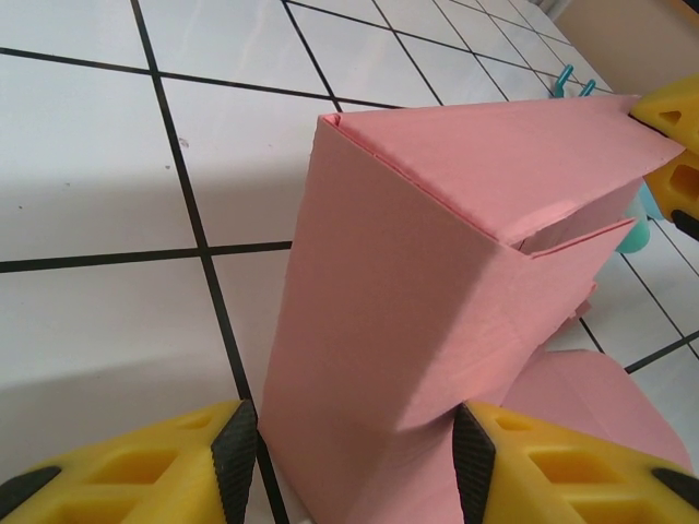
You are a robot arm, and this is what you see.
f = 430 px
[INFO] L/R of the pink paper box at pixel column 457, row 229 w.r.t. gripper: right
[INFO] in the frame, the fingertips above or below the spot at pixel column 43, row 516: above
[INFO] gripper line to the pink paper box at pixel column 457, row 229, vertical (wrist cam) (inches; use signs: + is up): +2
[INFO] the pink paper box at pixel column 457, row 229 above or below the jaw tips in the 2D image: above
